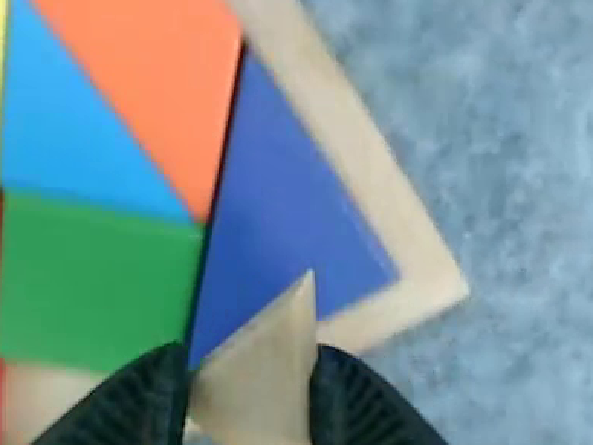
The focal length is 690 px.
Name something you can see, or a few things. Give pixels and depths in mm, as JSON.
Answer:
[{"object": "dark blue triangle", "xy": [277, 219], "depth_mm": 120}, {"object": "green square", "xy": [93, 282], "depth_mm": 124}, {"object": "light blue triangle", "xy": [63, 129], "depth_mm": 114}, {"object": "plain wooden triangle", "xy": [262, 389], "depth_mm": 118}]

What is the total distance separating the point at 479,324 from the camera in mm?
138

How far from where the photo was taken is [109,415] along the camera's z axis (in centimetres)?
10.0

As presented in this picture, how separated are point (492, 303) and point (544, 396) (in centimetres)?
2.5

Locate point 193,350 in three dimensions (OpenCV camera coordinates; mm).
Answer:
(-19, 24, 129)

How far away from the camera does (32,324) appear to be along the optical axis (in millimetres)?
128

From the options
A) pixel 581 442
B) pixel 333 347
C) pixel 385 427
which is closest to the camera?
pixel 385 427

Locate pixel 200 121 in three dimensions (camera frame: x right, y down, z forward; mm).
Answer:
(-16, -17, 113)

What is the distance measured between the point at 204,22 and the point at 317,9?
0.019m

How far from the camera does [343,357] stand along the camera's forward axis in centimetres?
11.9

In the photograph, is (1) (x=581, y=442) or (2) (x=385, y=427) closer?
(2) (x=385, y=427)

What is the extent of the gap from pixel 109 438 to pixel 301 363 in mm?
34

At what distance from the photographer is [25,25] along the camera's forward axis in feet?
0.355

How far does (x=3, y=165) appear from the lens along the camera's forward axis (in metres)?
0.117

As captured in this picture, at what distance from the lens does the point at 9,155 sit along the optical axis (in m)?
0.116

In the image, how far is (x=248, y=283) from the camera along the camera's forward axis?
0.408ft

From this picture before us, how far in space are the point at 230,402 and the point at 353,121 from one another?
0.175 ft

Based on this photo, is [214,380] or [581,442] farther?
[581,442]
